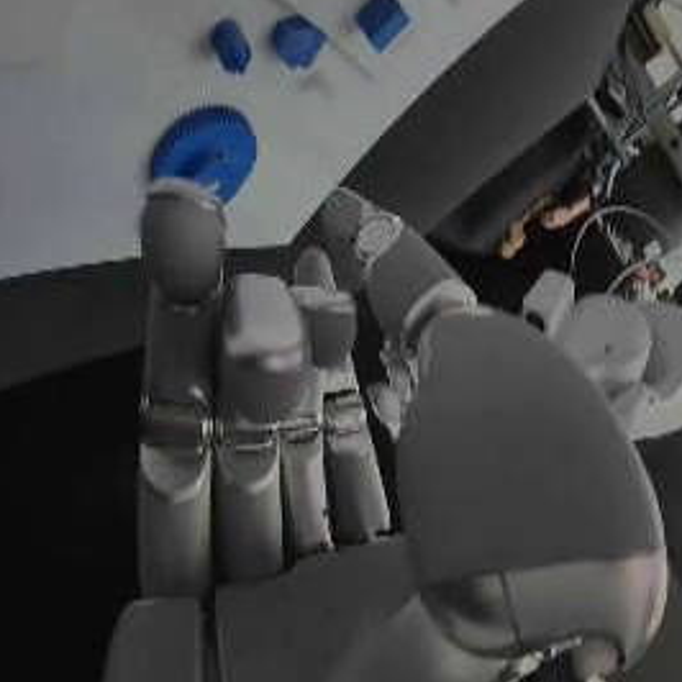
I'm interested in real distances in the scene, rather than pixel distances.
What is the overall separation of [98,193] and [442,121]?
306 mm

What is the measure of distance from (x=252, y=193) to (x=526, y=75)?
0.314m

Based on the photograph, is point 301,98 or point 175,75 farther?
point 301,98

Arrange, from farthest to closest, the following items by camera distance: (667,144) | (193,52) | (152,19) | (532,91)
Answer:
(667,144) > (532,91) > (193,52) > (152,19)

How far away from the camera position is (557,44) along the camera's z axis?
0.268 meters

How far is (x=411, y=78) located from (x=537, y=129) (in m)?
0.419

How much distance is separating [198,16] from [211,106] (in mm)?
45

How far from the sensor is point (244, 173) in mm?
194

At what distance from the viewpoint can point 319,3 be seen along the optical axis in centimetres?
13.0

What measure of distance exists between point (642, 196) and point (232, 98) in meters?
1.351

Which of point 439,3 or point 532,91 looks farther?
point 532,91

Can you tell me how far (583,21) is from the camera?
0.796 ft

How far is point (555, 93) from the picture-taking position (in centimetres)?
38.4

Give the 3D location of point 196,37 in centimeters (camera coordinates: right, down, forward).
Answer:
(-6.6, -10.3, 12.2)

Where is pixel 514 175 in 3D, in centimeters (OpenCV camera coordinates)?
(71.4, -56.6, 126.9)

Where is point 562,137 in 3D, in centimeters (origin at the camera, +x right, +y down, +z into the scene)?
(89.5, -68.8, 113.9)

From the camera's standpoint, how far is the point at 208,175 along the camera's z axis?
0.558 feet

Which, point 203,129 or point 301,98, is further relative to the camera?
point 301,98

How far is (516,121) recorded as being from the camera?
1.368 ft

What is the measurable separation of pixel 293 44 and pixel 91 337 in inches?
9.91

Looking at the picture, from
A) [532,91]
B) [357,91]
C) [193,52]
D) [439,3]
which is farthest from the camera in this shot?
[532,91]

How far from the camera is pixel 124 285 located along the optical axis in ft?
0.791

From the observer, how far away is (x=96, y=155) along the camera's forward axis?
0.444 feet
